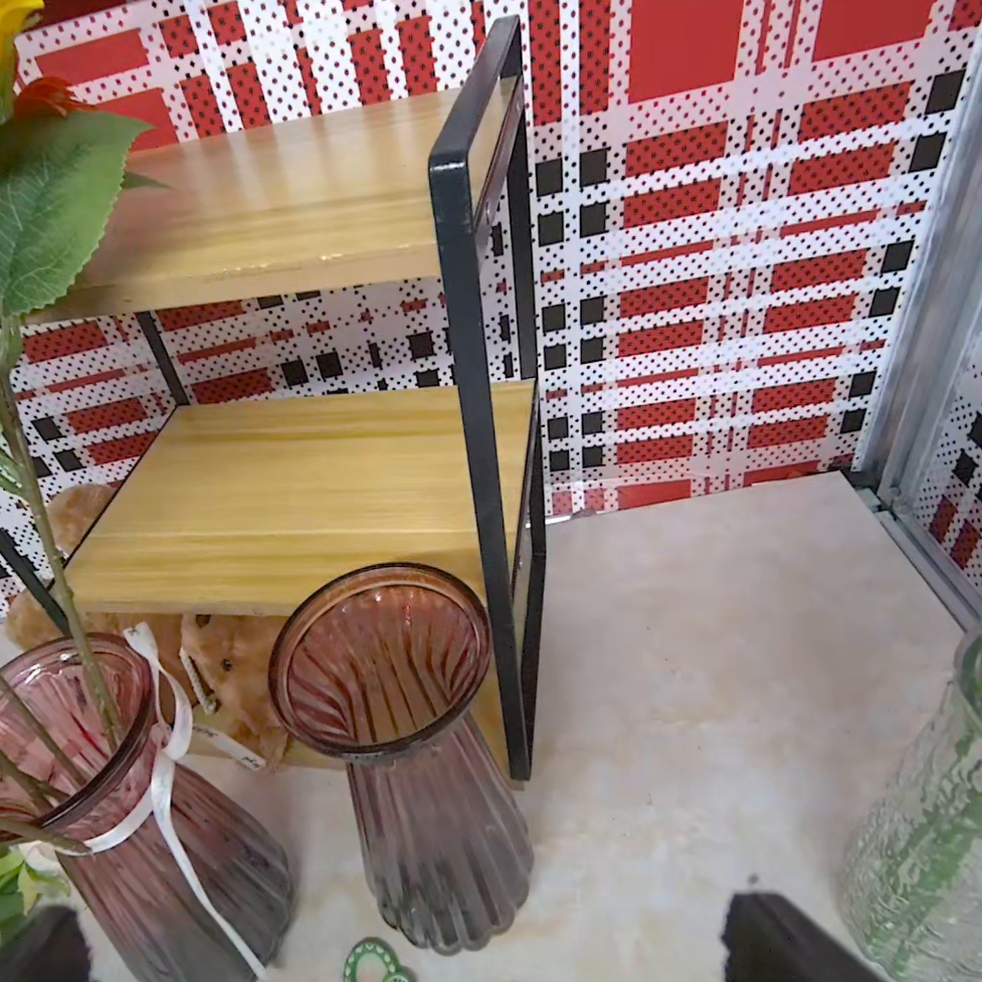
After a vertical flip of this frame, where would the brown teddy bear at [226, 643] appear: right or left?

left

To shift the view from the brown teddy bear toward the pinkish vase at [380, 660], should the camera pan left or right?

right

